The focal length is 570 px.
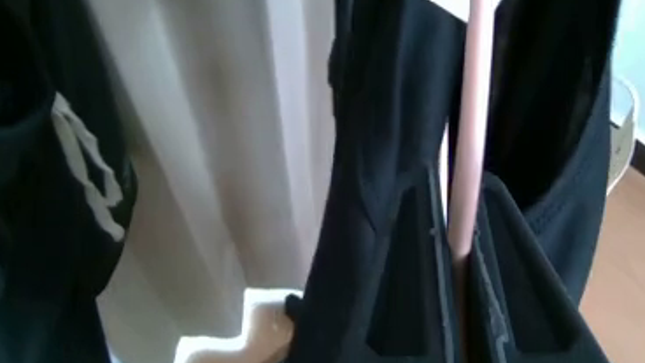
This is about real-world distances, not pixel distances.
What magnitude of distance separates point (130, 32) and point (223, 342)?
2.539ft

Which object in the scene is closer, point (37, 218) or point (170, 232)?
point (37, 218)

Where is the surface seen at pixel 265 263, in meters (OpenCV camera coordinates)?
(-0.112, 0.169, 1.184)

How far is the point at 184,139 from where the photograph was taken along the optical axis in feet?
2.66

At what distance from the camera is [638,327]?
1.20 meters

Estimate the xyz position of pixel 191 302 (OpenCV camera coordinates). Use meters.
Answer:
(-0.238, 0.225, 1.092)

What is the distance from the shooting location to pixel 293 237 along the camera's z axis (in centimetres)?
111.2

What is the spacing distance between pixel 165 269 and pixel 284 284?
0.34 metres

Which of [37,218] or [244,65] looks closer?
[37,218]

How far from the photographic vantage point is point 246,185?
962 mm

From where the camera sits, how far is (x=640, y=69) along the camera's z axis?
1.28m

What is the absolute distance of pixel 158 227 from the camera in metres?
0.90

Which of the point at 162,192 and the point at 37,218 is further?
the point at 162,192

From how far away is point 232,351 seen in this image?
1225 millimetres

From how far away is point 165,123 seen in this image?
0.76 meters

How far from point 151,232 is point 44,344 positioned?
0.45 meters

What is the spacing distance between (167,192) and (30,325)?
1.359ft

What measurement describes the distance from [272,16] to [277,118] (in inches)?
6.46

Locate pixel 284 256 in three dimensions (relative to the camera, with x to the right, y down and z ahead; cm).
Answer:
(-7.2, 15.2, 116.4)

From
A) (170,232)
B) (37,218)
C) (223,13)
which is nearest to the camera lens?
(37,218)

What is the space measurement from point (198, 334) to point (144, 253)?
12.81 inches

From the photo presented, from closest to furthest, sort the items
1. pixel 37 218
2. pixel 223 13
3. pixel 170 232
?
pixel 37 218 → pixel 223 13 → pixel 170 232

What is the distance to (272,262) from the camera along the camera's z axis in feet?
3.87
